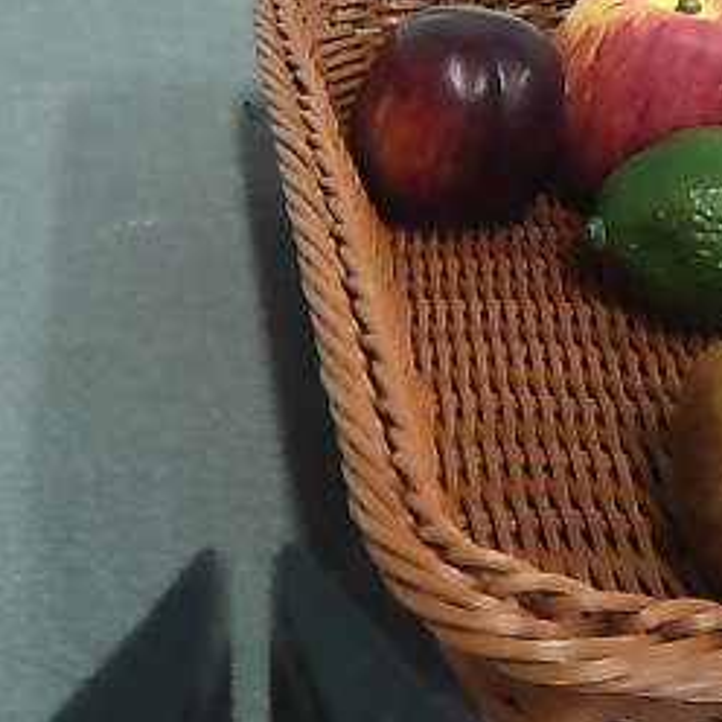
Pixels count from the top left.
Question: How wide is the red fruit seen at (458, 94) from the gripper's point of view?
(A) 207 mm
(B) 32 mm
(C) 60 mm
(D) 111 mm
Answer: C

